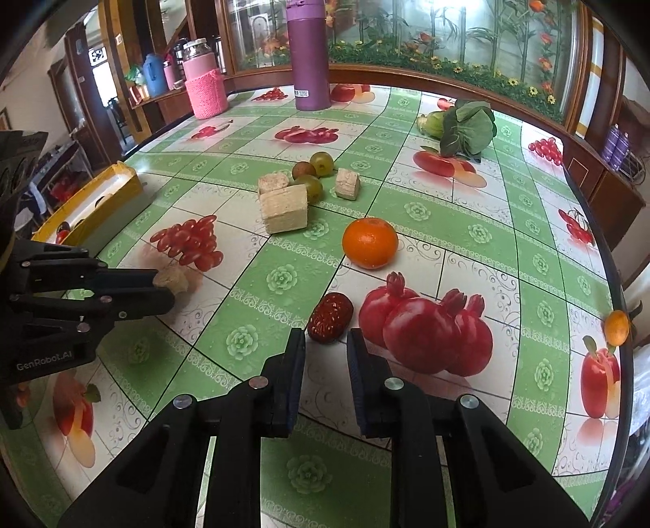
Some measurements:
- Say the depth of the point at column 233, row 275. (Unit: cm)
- Roughly 16.7 centimetres.
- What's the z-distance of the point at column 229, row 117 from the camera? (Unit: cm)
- Roughly 39.1 centimetres.
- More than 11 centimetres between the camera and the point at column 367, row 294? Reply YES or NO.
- YES.
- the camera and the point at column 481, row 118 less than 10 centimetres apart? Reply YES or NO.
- NO.
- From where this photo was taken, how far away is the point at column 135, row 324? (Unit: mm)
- Roughly 145 millimetres.
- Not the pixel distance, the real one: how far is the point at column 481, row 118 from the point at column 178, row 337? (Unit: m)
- Roughly 0.372 metres.
